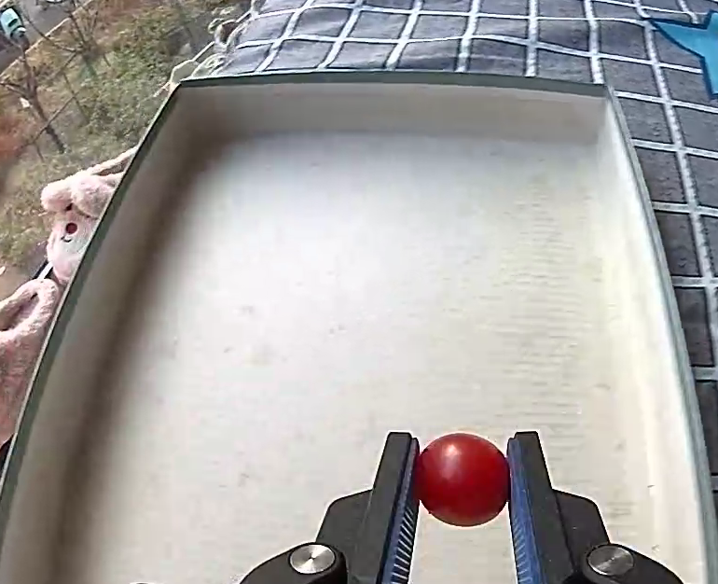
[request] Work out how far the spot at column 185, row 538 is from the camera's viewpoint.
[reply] Approx. 16.8 centimeters
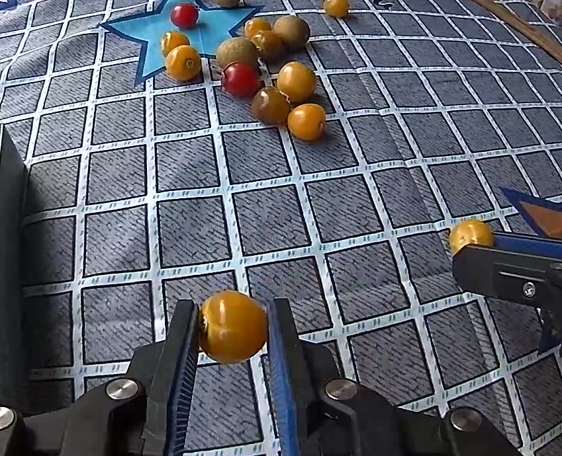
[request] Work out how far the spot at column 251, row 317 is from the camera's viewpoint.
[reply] Approx. 11.1 centimeters
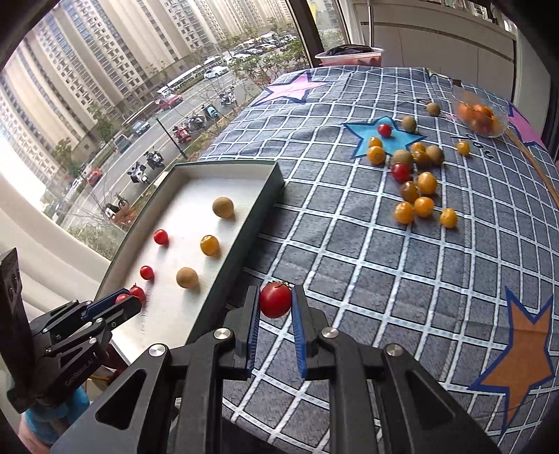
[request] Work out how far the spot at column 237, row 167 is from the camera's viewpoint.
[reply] Approx. 28.4 centimeters
